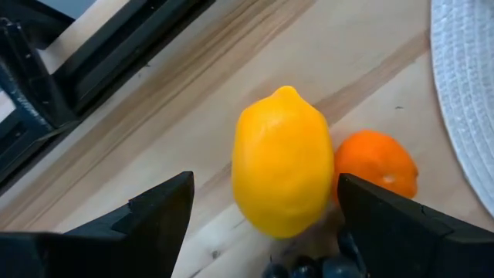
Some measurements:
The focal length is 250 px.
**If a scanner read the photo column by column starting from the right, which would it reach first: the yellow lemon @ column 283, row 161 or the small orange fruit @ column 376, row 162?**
The small orange fruit.

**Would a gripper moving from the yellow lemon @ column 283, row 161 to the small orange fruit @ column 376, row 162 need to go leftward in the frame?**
No.

